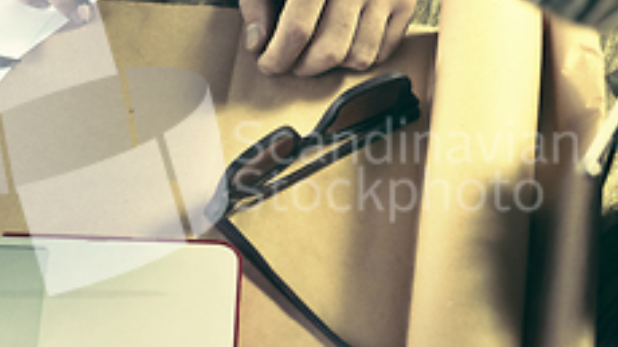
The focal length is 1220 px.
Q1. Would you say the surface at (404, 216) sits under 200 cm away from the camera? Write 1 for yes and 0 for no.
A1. 1

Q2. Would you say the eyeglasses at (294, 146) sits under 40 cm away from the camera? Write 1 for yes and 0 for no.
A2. 0

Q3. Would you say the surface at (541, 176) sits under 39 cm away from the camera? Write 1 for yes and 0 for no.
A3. 0

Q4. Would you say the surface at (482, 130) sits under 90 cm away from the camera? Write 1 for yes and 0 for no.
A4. 1

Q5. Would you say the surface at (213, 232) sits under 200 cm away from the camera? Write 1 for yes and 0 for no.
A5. 1

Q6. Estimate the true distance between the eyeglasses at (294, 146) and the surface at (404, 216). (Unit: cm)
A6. 7.3 cm.

